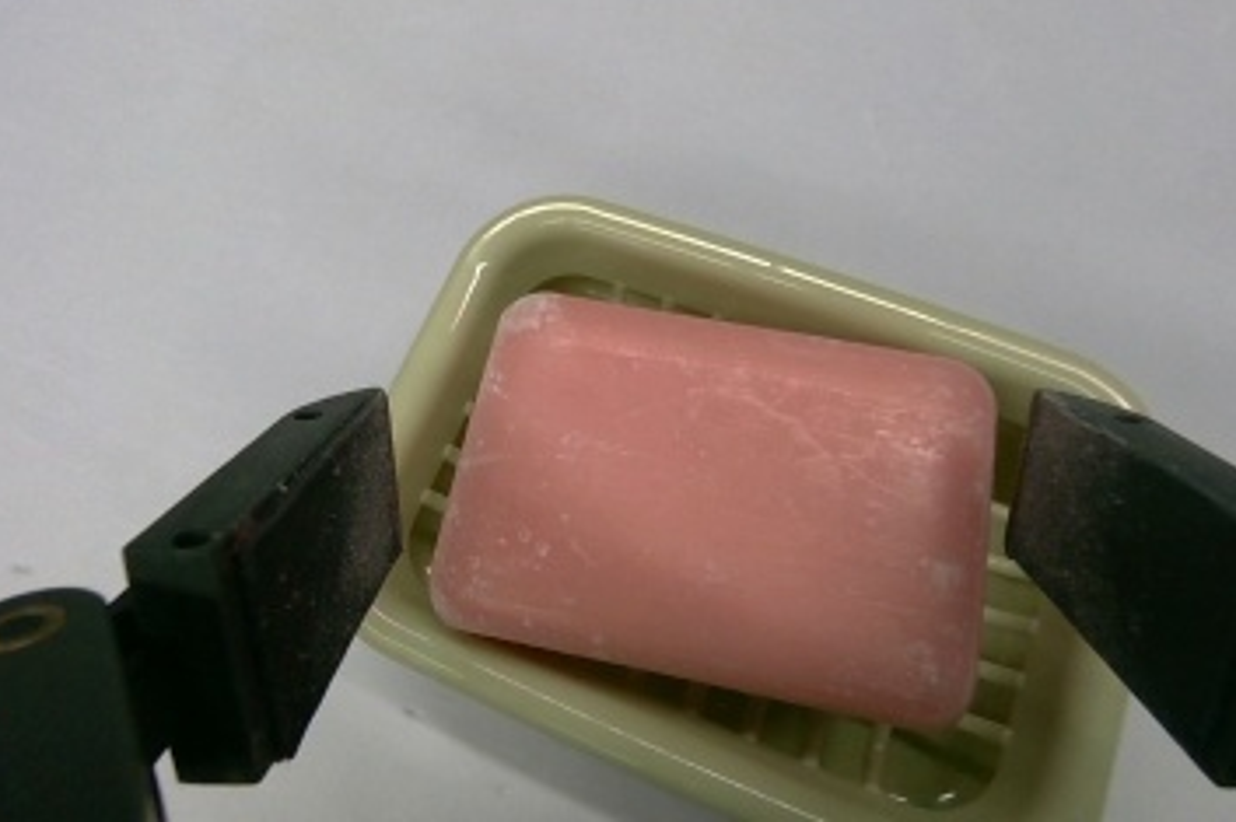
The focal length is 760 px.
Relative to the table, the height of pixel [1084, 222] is 0.000m.
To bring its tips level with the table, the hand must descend 0.042m.
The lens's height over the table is 0.151m.
